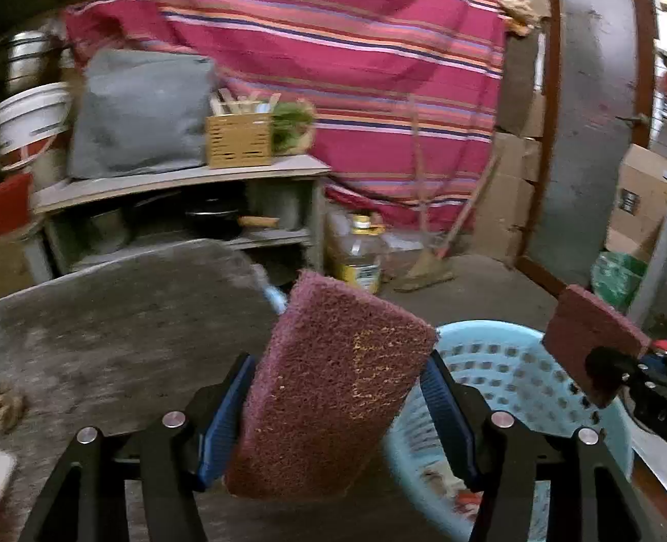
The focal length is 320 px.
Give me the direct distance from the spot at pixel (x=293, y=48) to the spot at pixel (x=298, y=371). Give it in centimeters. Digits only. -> 115.1
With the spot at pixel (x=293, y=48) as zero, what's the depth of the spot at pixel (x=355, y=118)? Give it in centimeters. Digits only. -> 22.6
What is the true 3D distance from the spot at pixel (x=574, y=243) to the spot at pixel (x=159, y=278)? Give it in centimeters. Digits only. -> 161.3
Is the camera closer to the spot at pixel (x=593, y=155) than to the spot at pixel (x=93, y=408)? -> no
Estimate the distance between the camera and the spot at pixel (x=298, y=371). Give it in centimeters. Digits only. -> 9.1
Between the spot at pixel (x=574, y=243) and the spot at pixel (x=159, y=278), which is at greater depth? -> spot at pixel (x=574, y=243)
